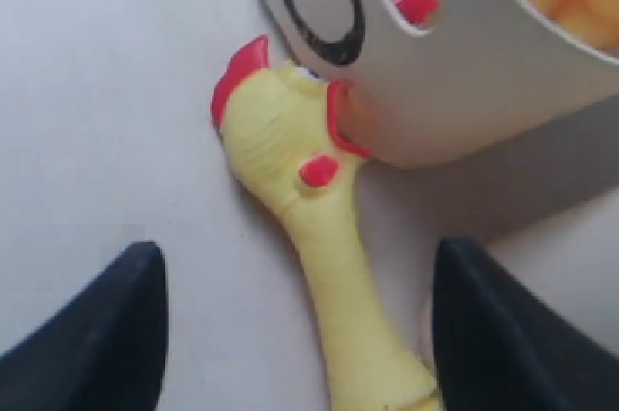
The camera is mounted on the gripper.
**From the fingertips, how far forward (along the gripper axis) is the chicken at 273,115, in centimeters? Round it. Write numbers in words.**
Fifteen centimetres

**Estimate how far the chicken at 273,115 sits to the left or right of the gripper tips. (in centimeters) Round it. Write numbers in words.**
One centimetre left

